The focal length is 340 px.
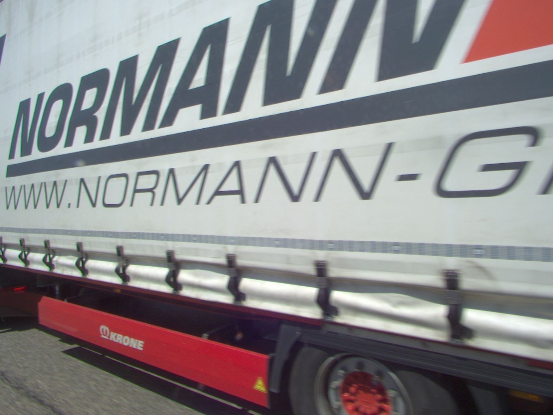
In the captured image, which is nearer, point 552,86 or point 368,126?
point 552,86

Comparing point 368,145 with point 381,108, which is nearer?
point 381,108

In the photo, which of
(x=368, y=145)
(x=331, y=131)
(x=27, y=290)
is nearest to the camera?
(x=368, y=145)

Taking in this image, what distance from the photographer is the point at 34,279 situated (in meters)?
4.37

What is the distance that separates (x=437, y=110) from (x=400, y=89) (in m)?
0.18

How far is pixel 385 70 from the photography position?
4.33 feet

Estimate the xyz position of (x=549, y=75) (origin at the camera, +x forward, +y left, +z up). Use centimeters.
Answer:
(105, -87, 40)

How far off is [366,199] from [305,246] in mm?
384

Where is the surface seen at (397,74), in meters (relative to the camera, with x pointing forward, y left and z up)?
(1.36, -0.49, 0.52)

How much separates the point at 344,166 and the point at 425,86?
0.49 metres

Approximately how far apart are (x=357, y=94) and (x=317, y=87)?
9.1 inches

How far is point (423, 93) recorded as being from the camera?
49.7 inches

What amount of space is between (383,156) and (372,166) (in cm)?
13

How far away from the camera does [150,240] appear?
2378 millimetres

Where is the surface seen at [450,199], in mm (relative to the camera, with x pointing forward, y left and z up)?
(1281, -669, 30)

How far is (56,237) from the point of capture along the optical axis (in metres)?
3.23

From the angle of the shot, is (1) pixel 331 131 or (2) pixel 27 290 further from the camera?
(2) pixel 27 290

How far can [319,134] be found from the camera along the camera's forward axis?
5.49ft

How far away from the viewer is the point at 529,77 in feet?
3.51

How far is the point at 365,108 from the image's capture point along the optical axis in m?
1.46

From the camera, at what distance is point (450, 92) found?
1.20 metres

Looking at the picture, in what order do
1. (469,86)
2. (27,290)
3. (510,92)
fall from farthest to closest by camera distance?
(27,290) > (469,86) > (510,92)

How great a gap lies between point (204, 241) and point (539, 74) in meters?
1.78
